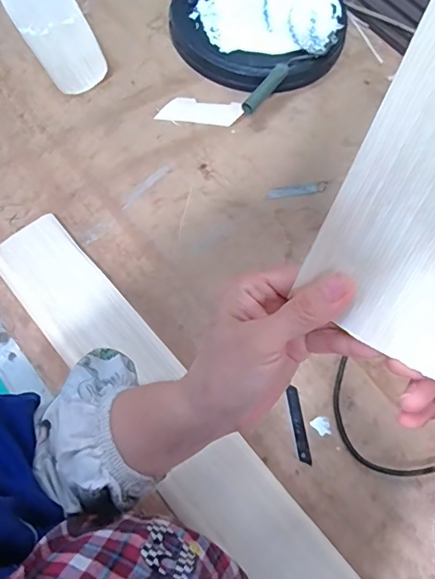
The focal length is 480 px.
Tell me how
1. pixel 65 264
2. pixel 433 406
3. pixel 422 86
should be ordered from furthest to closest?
pixel 65 264
pixel 433 406
pixel 422 86

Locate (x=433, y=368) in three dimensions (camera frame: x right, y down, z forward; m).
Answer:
(0.107, 0.039, 0.249)

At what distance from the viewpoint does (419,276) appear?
9.50 inches

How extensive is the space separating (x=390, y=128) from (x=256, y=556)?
50.6 cm

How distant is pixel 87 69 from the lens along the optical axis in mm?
805

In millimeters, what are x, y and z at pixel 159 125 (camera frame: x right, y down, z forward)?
(-97, -274, 782)

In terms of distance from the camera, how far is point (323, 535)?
57.4cm

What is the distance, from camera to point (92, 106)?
0.786 metres

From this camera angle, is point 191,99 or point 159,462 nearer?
point 159,462

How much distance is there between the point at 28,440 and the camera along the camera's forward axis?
1.097 feet

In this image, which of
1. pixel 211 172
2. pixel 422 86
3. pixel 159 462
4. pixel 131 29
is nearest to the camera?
pixel 422 86

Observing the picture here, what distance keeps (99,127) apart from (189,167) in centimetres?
16.5

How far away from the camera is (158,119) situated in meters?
0.783

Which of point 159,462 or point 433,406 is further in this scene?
point 159,462

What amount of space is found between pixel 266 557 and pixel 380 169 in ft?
1.605

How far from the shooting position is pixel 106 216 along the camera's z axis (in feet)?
2.346

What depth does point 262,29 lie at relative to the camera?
829 millimetres

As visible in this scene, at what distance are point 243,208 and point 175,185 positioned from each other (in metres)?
0.113

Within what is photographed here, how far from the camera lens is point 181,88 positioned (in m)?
0.816

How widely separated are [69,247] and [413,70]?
562 millimetres

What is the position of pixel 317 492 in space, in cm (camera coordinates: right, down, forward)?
(12.3, 25.1, 62.0)

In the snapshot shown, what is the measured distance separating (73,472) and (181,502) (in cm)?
27.8

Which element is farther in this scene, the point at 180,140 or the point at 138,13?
the point at 138,13
